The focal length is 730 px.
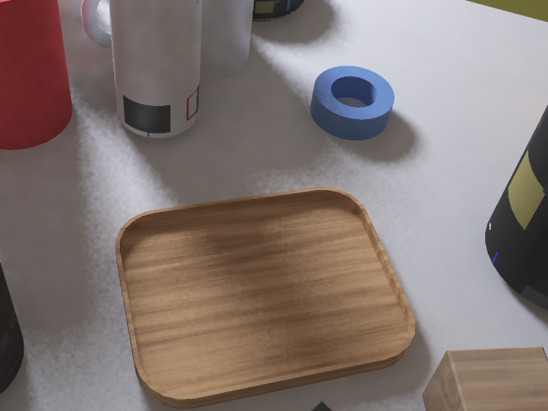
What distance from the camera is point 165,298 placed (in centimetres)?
39.1

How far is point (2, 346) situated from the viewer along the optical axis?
326 mm

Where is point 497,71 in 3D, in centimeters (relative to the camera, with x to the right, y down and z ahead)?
(17.0, -10.2, 55.8)

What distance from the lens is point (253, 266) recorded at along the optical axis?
0.411 m

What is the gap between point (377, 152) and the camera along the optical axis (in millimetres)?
486

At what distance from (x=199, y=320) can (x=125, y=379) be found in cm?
4.8

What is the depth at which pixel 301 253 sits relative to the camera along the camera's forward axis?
1.380ft

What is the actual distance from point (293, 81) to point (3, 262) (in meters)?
0.237

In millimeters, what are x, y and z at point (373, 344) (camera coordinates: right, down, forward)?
(52, 73, 386)

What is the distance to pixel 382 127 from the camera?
0.494 m

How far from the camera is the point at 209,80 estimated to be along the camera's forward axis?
1.682 ft

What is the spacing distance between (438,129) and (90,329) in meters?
0.272

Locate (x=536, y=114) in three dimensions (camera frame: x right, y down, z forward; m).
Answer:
(0.189, -0.065, 0.529)

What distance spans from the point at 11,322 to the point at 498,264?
26.3 cm

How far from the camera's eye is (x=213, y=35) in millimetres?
485

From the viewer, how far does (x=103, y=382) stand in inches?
14.15
